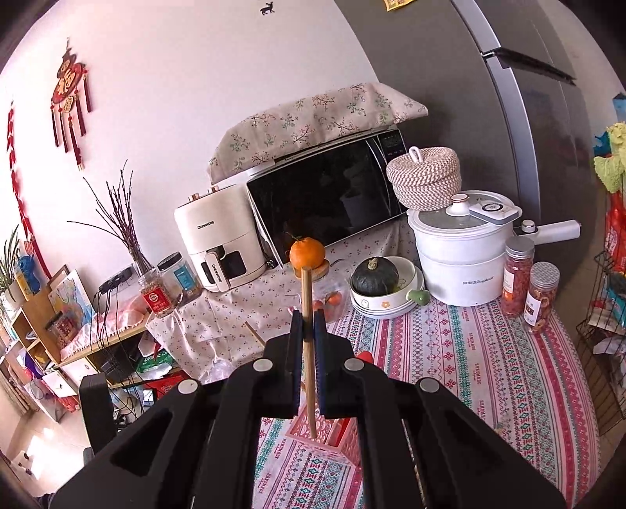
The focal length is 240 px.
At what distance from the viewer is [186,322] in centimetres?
68.5

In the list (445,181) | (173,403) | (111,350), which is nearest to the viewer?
(173,403)

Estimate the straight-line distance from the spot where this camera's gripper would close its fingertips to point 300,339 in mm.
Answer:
31

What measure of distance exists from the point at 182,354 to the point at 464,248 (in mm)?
893

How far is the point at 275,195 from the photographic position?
0.584 m

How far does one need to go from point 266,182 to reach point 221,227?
0.625ft

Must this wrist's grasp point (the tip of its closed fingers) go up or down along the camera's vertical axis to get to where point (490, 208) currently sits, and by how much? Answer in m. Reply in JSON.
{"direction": "up", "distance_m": 0.124}

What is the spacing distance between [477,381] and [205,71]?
1.218 metres

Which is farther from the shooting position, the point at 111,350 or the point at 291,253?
the point at 111,350

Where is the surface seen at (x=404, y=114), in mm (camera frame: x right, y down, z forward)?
(251, -380, 515)

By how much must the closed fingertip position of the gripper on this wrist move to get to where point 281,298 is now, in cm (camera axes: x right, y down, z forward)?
(-8.5, 8.5, 59.3)

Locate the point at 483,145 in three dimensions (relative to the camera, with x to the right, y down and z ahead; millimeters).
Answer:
(473, -306, 470)

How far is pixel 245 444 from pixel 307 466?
342 mm

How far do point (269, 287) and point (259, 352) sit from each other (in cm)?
21.7

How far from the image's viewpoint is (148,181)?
78.0cm

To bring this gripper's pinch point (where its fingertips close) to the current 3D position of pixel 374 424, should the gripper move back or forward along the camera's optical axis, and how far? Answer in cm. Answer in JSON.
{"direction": "back", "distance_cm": 8.0}

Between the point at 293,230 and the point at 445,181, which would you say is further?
the point at 293,230

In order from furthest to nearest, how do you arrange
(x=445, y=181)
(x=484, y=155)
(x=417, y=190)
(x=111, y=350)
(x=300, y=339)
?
(x=111, y=350) → (x=484, y=155) → (x=417, y=190) → (x=445, y=181) → (x=300, y=339)

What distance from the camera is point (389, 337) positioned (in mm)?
445

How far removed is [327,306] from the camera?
59.2 cm

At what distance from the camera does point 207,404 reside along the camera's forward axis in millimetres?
63

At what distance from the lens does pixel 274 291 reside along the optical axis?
716 millimetres

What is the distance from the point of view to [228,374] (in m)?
0.659

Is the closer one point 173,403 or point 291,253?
point 173,403

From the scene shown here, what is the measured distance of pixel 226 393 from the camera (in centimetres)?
6.2

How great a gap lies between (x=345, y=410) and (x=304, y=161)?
58.1cm

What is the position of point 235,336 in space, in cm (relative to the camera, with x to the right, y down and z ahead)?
(-23.4, 25.0, 72.1)
